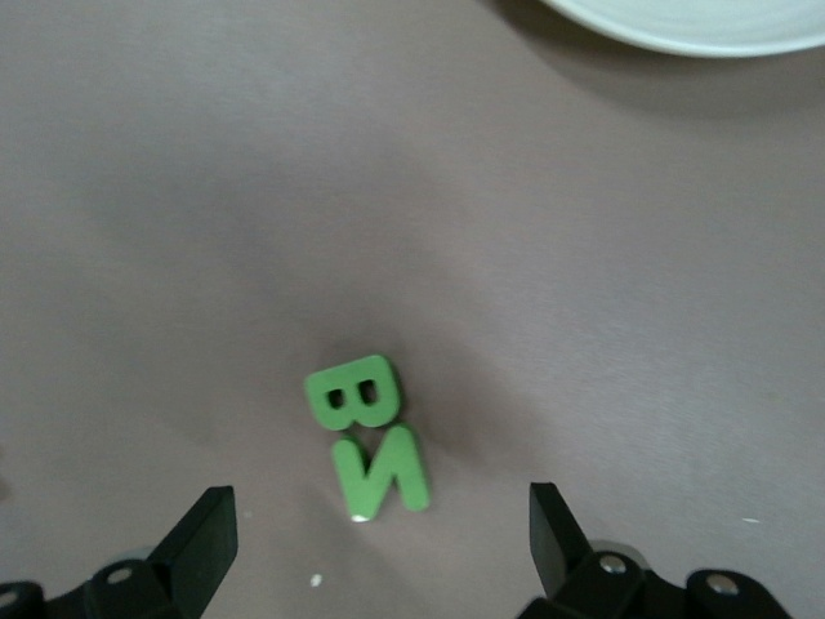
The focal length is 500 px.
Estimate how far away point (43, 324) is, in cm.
19.1
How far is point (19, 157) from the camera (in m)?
0.188
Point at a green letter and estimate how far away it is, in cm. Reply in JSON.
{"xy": [396, 461], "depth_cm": 17.7}
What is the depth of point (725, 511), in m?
0.180
